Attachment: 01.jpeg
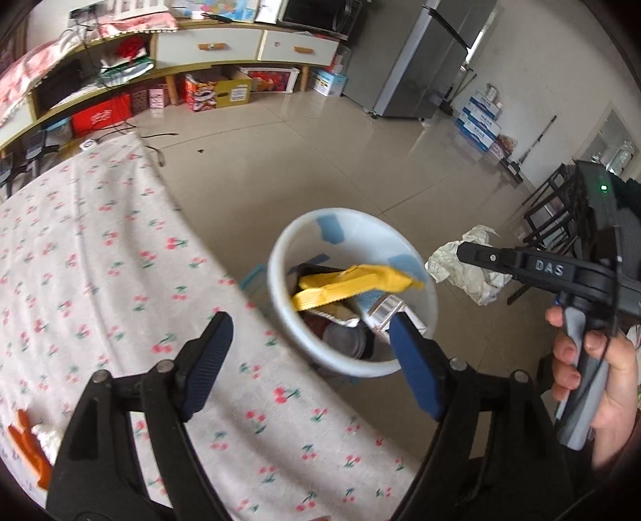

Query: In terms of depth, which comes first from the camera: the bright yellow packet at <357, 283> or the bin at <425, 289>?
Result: The bright yellow packet.
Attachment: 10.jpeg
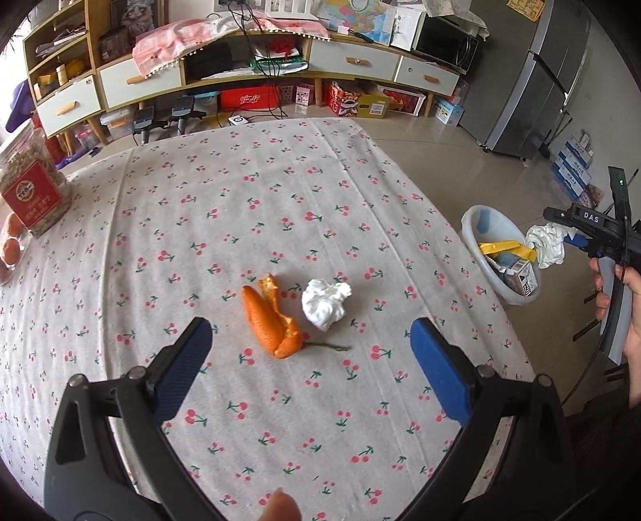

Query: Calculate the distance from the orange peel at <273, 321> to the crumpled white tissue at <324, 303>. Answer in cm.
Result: 4.3 cm.
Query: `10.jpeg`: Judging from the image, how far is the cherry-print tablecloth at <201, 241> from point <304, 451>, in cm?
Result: 20.8 cm.
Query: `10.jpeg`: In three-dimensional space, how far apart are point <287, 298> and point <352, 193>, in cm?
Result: 15.2 cm.
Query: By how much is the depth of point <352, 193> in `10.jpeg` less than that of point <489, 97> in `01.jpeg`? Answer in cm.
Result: 164.1 cm.
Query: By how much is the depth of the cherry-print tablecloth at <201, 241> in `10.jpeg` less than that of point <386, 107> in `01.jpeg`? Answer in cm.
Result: 100.4 cm.
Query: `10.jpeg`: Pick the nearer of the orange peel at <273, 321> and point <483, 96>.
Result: The orange peel at <273, 321>.
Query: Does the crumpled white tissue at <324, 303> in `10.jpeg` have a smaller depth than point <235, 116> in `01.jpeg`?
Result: Yes.
